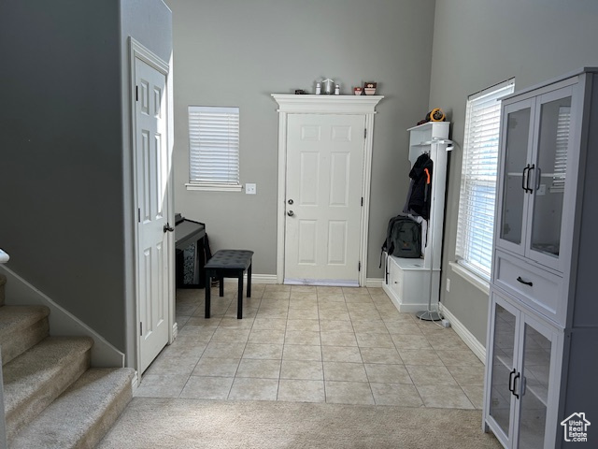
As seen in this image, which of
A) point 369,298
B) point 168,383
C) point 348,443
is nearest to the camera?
point 348,443

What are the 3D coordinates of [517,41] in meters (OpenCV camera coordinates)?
(1.44, -1.21, 3.14)

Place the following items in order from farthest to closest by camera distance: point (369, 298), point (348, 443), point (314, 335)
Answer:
point (369, 298)
point (314, 335)
point (348, 443)

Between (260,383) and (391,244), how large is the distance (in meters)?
2.58

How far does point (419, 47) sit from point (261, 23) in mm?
1771

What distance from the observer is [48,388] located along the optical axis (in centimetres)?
234

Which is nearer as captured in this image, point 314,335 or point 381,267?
point 314,335

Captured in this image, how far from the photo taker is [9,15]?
103 inches

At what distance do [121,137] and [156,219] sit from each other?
0.77 meters

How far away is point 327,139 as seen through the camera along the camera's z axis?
214 inches

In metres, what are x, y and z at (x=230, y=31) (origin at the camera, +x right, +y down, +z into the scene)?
(-0.77, -2.15, 5.29)

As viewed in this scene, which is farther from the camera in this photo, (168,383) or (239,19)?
(239,19)

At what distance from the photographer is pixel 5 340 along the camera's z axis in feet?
7.87

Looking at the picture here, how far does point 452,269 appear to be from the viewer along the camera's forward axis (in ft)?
14.0

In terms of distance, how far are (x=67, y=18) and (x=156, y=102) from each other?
79 cm

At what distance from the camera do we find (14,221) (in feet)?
8.90

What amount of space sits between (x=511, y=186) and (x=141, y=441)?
7.21 ft

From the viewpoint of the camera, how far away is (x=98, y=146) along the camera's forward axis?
8.75ft

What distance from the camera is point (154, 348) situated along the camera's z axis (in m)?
3.34

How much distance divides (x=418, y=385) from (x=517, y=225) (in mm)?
1408

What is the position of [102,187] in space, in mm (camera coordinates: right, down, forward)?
(-1113, -209, 2688)

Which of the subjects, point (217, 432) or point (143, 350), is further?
point (143, 350)

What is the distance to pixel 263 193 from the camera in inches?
218
